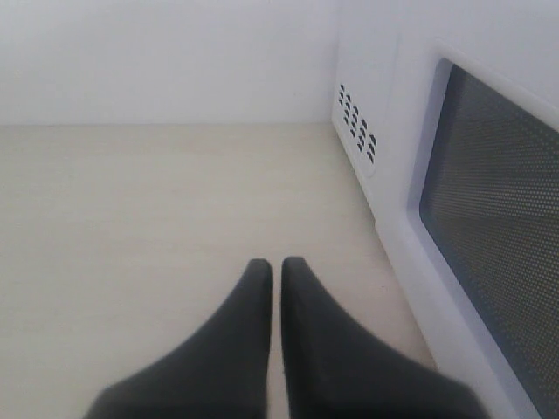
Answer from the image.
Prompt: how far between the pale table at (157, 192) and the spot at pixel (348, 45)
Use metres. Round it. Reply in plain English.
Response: The straight-line distance between the pale table at (157, 192) and the spot at pixel (348, 45) is 0.30 m.

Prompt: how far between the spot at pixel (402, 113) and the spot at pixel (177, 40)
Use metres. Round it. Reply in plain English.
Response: The straight-line distance between the spot at pixel (402, 113) and the spot at pixel (177, 40) is 0.37 m.

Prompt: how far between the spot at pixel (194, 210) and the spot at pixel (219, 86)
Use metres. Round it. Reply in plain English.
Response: The straight-line distance between the spot at pixel (194, 210) and the spot at pixel (219, 86) is 0.24 m.

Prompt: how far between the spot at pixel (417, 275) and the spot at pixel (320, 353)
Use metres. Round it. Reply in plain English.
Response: The straight-line distance between the spot at pixel (417, 275) and the spot at pixel (320, 353) is 0.28 m.

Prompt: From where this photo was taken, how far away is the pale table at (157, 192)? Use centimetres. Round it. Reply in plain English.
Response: The pale table at (157, 192) is at a depth of 51 cm.

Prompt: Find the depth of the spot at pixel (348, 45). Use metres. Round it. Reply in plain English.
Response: Measured from the camera, the spot at pixel (348, 45) is 0.55 m away.

